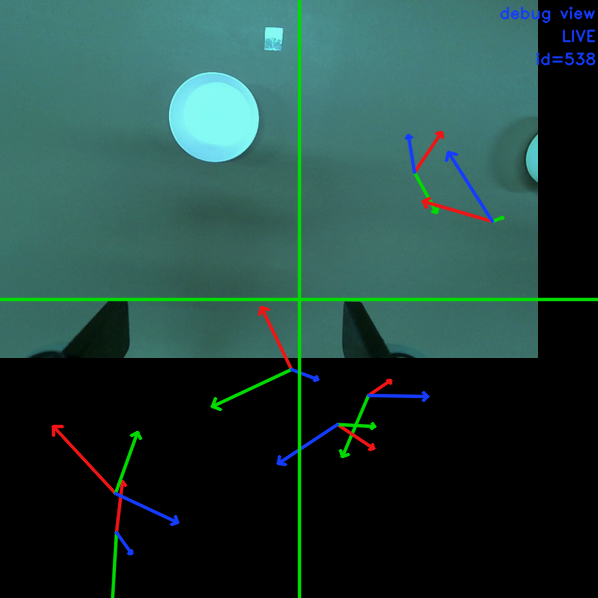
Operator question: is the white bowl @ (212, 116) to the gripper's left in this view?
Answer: yep
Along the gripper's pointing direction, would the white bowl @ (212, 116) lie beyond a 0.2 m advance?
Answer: yep
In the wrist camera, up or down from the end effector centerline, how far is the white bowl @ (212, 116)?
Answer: 0.108 m up
